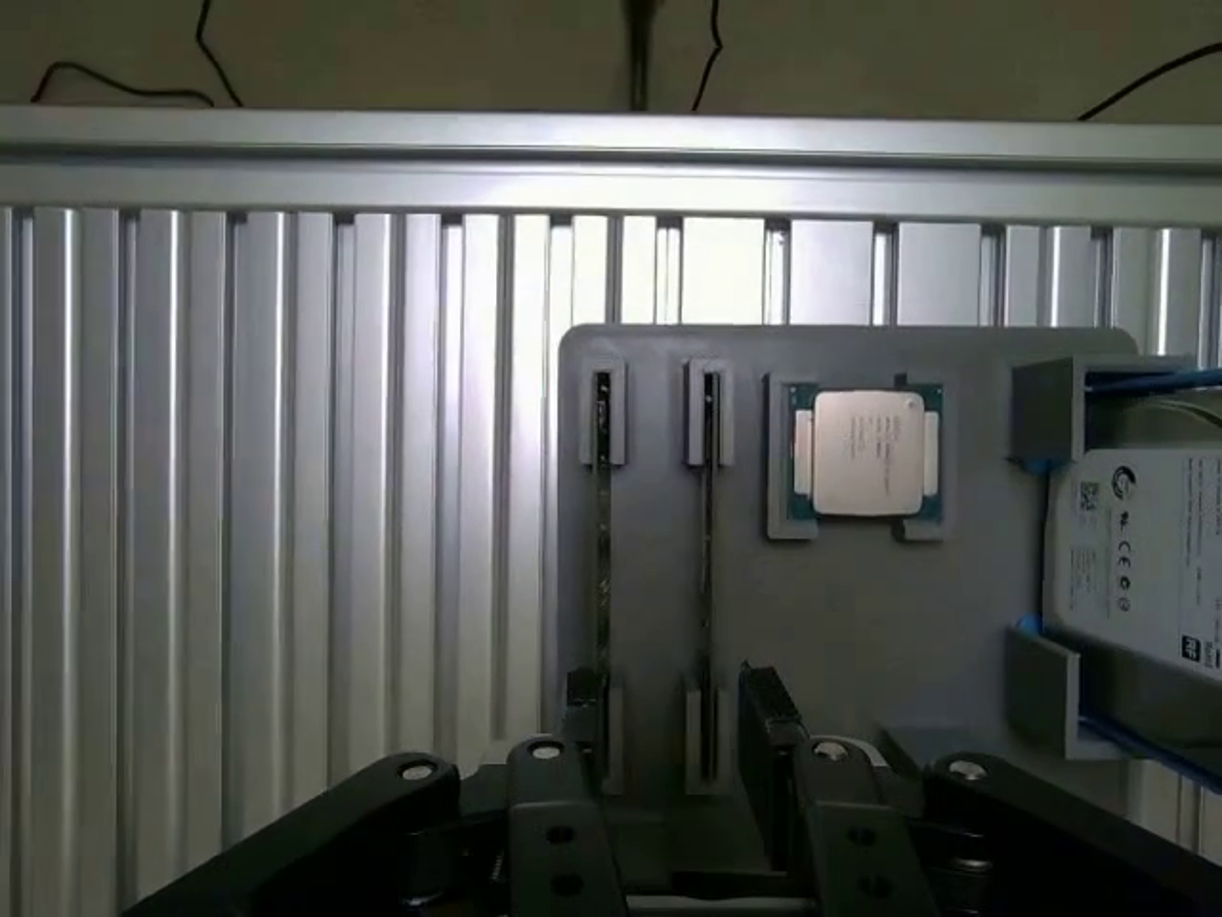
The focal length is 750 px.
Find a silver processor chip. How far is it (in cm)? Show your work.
Position in the image: (867, 434)
Edges: (866, 390), (869, 514)
Size in the image = sqrt((869 - 866)^2 + (514 - 390)^2) = 124 px
Physical size ≈ 4.2 cm
Depth = focal length * physical size / size in the image = 750 * 4.2 / 124 = 25.4 cm
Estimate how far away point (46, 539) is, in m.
0.281
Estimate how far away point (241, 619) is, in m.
0.281
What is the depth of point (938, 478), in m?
0.256
